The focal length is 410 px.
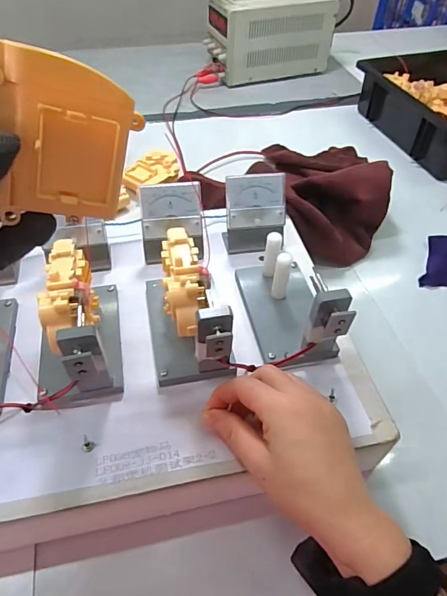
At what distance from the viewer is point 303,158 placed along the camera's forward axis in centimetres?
68.6

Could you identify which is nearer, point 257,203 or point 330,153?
point 257,203

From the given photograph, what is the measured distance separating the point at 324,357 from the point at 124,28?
89.04 inches

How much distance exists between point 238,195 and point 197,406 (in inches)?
8.86

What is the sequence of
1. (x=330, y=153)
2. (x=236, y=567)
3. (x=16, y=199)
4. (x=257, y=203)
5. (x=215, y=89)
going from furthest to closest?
(x=215, y=89), (x=330, y=153), (x=257, y=203), (x=236, y=567), (x=16, y=199)

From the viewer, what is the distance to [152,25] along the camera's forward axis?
2083mm

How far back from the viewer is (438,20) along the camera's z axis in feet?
4.667

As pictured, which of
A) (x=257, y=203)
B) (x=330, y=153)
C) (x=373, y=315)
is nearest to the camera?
(x=257, y=203)

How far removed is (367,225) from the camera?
1.865 ft

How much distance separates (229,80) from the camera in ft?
2.952

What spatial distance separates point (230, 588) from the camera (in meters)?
0.341

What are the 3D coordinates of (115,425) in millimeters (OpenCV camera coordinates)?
(-86, 102, 329)

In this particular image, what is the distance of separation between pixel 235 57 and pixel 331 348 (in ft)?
2.435

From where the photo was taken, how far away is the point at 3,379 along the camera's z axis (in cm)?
34.5

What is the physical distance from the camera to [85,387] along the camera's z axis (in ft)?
1.097

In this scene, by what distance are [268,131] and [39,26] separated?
1.773 meters

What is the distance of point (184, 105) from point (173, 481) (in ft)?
2.480

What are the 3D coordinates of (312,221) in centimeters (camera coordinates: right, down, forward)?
(11.1, -9.6, 51.9)

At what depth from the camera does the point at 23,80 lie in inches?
6.66

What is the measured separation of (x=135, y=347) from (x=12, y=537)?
0.565 ft

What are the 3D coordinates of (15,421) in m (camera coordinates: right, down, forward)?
(-0.165, 0.098, 0.325)

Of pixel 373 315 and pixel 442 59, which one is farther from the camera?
pixel 442 59

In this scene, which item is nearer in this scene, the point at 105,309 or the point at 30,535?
the point at 30,535
